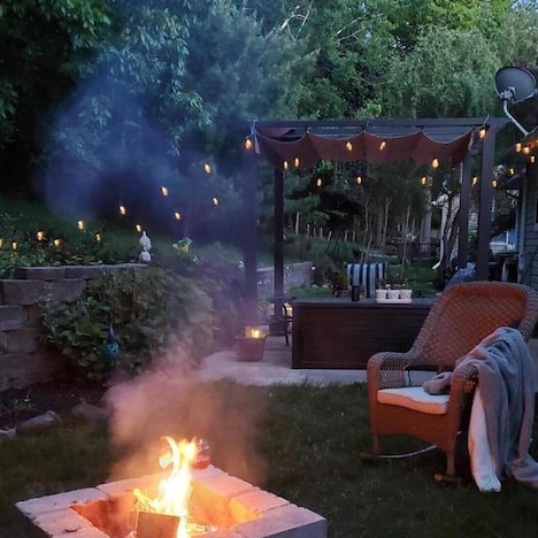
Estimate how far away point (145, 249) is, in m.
7.289
